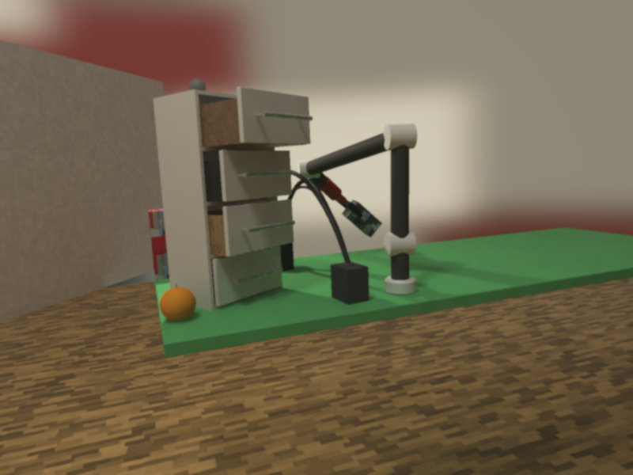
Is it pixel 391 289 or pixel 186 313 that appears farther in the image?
pixel 391 289

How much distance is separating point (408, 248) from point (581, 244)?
0.963 meters

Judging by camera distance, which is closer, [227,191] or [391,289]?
[227,191]

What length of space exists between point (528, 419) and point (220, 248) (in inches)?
75.45

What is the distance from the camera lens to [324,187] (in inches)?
59.90

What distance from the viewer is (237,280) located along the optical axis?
3.569ft

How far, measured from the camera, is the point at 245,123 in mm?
964

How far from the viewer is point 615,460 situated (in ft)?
6.289

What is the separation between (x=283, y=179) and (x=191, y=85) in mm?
310

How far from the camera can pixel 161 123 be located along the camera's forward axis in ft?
3.638

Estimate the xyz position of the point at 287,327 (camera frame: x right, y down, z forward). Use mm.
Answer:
(-61, 190, 981)

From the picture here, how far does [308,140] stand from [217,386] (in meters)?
2.033

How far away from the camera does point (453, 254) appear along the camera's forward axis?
1.644 m

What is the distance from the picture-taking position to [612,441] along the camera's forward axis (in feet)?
6.711

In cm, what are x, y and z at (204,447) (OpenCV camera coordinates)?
(-51.4, 96.5, 212.8)

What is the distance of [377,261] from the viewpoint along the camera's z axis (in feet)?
5.174

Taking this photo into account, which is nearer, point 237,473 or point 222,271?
point 222,271
